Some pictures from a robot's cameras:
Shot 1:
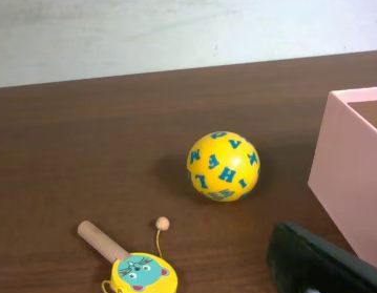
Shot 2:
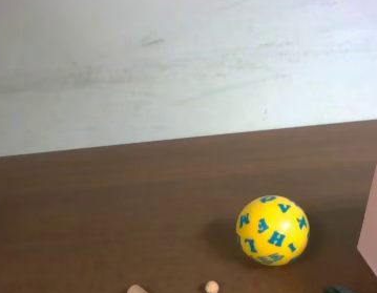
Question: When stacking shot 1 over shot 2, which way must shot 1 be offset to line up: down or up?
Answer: Down.

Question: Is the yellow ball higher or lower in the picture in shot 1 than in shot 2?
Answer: Higher.

